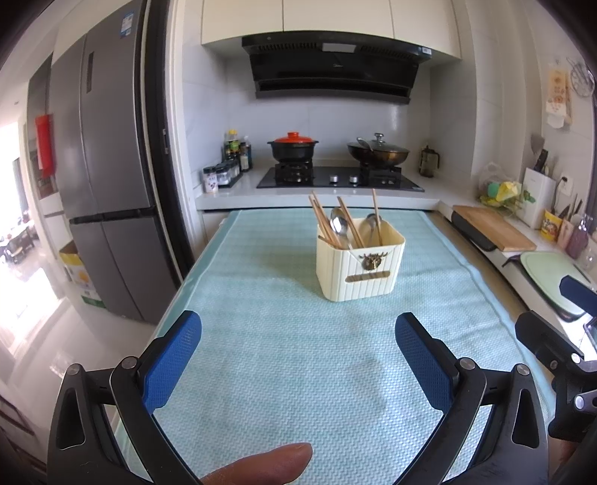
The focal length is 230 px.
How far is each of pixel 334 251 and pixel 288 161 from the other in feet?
2.54

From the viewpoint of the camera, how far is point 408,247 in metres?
0.63

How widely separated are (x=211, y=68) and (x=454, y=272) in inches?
52.23

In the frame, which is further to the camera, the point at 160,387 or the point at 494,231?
the point at 494,231

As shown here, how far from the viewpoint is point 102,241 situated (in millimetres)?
940

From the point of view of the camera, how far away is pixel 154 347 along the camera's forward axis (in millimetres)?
72

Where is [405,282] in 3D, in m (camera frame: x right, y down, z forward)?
(0.251, 0.092, 0.500)

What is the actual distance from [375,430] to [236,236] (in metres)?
0.63

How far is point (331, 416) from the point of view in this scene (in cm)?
25.3

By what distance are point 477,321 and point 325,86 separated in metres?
1.25

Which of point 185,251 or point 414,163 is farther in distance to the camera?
point 414,163

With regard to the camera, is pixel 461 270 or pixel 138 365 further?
pixel 461 270

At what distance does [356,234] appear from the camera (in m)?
0.49

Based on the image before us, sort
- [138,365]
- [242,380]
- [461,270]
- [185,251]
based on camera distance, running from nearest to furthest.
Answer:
[138,365] < [242,380] < [461,270] < [185,251]

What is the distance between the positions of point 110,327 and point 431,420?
186.9cm

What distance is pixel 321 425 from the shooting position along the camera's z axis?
240 millimetres

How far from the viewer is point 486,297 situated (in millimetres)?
418

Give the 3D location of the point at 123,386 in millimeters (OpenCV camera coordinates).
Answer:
(-57, 47, 48)

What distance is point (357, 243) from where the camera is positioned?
0.50 meters

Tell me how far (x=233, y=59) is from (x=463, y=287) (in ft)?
5.09

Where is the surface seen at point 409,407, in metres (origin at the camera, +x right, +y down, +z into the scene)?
(0.164, 0.240, 0.247)

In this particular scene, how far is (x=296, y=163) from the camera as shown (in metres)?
1.07

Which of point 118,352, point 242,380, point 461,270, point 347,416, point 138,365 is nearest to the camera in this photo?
point 138,365
